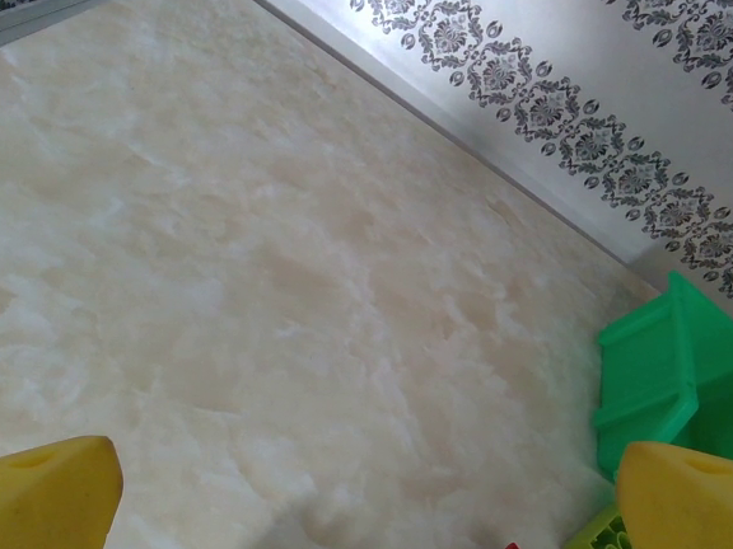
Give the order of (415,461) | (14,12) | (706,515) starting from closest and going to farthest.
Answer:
(706,515) < (415,461) < (14,12)

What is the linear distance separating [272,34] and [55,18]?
0.565ft

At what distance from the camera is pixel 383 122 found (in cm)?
46.6

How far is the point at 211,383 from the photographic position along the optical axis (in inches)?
9.61

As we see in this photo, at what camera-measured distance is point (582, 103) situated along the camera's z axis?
482mm

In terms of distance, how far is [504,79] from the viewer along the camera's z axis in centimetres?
48.9

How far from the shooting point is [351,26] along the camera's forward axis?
1.630 feet

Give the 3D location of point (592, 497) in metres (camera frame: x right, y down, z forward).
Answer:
(0.151, 0.149, 0.330)

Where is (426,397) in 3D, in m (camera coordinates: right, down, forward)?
(0.037, 0.076, 0.307)

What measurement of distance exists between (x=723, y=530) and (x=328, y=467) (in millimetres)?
204

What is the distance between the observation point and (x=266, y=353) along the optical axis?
0.269 meters

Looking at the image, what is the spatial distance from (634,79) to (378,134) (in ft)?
0.786

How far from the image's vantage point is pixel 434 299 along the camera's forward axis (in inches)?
14.26

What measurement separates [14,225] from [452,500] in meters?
0.266

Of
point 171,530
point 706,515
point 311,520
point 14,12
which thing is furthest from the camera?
point 14,12

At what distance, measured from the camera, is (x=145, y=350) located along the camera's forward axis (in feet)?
0.777

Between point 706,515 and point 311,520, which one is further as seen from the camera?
point 311,520

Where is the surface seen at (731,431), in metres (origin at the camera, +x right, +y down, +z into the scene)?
(0.294, 0.127, 0.399)

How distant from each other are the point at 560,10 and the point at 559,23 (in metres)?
0.010

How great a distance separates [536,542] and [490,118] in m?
0.392

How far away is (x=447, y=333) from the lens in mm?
349

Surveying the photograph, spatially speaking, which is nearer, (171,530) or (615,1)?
(171,530)

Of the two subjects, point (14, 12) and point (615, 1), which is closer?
point (14, 12)
